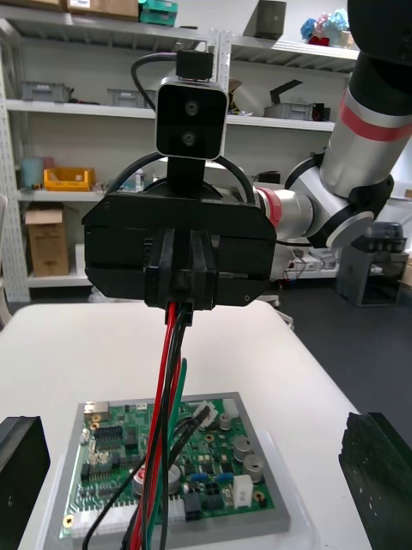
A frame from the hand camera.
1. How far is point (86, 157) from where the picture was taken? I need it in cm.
~301.8 centimeters
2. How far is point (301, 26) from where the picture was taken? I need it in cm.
~289.6 centimeters
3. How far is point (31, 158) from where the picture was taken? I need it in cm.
~273.6 centimeters
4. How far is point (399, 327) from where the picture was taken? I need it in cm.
~264.6 centimeters
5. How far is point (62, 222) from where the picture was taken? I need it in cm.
~267.6 centimeters
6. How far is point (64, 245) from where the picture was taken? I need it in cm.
~275.0 centimeters
